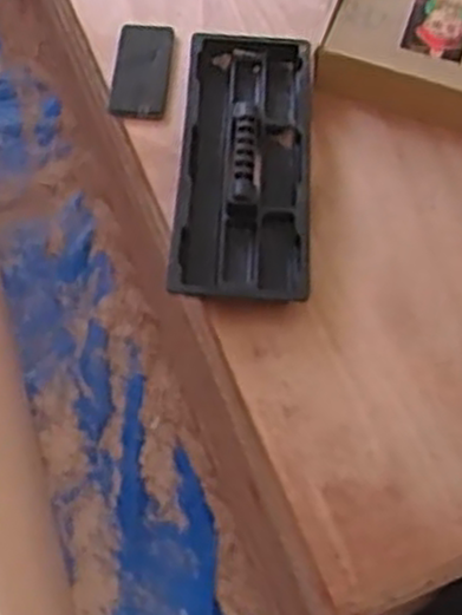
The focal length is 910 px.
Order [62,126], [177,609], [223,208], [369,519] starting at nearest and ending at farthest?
[369,519]
[223,208]
[177,609]
[62,126]

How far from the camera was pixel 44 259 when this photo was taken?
4.480 ft

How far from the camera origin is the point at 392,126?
110.0 centimetres

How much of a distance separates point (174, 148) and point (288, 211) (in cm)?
16.7

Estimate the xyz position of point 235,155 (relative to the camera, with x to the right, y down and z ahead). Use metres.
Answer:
(0.006, -0.180, 1.068)

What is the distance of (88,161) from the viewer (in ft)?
4.62

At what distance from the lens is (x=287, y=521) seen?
3.100 feet

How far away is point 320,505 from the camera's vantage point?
92.1 cm

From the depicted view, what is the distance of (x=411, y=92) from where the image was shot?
1.07 m

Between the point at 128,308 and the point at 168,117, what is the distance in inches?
12.56

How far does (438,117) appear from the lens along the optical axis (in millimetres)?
1080

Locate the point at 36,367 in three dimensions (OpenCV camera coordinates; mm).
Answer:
(-275, 84, 1296)

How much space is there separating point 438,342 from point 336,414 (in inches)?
5.84

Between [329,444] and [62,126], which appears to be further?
[62,126]

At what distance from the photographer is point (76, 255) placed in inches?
53.75

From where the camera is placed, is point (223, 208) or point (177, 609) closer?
point (223, 208)

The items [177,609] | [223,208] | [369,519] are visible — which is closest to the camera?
[369,519]

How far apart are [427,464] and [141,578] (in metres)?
0.42

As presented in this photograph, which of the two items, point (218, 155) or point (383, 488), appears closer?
point (383, 488)

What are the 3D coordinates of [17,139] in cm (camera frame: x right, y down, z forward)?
(-35.1, -27.4, 146.9)

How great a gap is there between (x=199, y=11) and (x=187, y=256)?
378 mm

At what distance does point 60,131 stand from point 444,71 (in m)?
0.67

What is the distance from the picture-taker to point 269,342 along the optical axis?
98.8 centimetres
